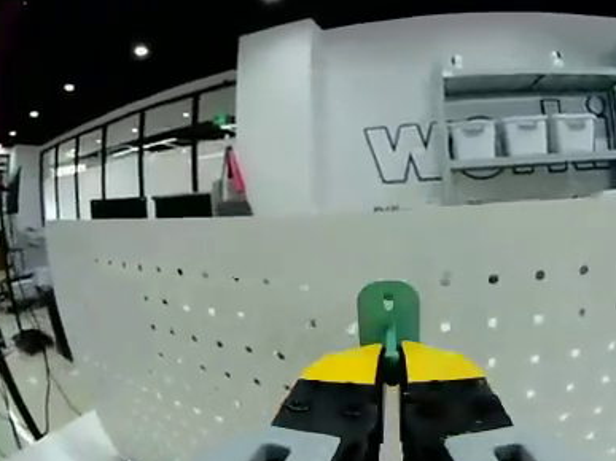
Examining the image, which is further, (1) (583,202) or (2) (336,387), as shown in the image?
(1) (583,202)

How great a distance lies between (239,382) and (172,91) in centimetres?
446.9

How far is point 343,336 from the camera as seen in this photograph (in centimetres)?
19.1

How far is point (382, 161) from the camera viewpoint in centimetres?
250.0

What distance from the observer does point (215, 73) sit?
138.34 inches

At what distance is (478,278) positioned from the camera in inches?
6.14

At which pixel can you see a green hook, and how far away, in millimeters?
(389, 313), 125 millimeters

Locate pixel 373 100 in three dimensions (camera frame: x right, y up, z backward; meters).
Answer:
(0.491, 1.023, -2.479)

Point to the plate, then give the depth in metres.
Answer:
[564, 306], 0.139 metres

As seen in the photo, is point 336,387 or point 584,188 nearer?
point 336,387

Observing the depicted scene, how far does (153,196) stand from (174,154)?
0.590 meters

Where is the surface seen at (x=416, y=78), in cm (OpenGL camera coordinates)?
(80.8, 118.4, -232.3)

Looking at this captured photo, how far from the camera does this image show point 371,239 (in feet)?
0.574

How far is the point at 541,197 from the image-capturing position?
79.31 inches

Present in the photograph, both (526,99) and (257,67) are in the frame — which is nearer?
(526,99)

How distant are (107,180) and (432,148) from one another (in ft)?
15.328

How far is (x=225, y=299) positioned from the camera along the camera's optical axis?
0.222 metres

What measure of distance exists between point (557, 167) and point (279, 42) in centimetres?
245.8

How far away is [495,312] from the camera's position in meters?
0.154
